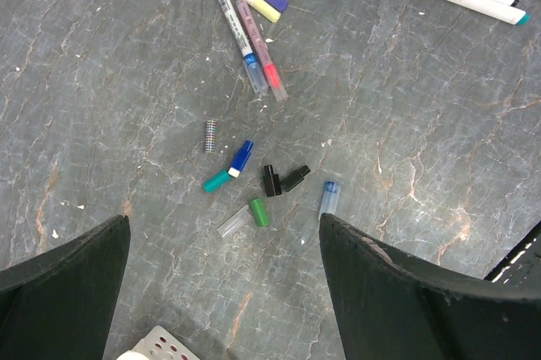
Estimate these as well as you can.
From the end effector fingertips to the pen at [254, 73] it is 0.242 metres.
The lateral move that lines the hand up with the teal cap at [221, 178] is 0.004 metres left.
Along where the gripper points, the separation between its tips and the teal cap at [221, 178] is 0.145 metres.
